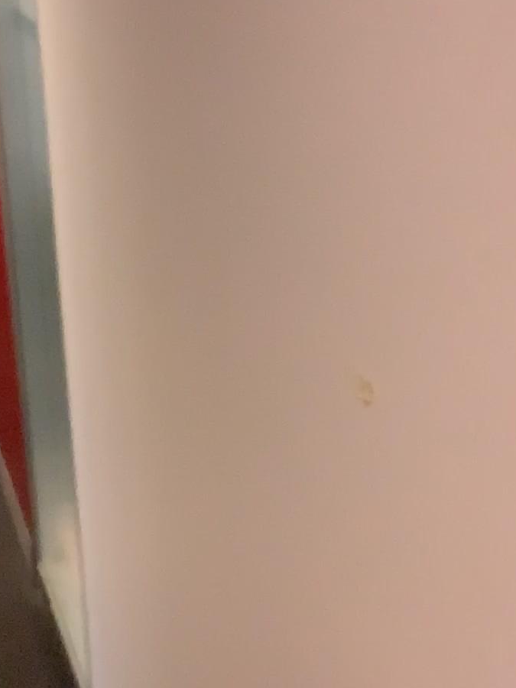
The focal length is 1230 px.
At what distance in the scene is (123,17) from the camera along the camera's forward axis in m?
1.12

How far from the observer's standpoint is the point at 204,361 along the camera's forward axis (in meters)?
1.03

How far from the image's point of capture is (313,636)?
863mm

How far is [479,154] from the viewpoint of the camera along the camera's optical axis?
1.80ft

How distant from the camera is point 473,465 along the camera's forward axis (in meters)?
0.60

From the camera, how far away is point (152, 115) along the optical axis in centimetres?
107

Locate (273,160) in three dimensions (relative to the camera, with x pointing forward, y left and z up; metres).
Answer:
(0.80, -0.01, 0.12)

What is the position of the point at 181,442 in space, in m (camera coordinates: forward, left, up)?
(1.15, 0.07, -0.09)

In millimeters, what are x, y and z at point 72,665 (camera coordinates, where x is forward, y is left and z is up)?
(2202, 330, -570)

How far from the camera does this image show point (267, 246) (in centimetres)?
84

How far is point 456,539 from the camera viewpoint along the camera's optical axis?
63 cm

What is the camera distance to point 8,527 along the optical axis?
8.67 ft

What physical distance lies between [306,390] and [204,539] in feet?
1.17
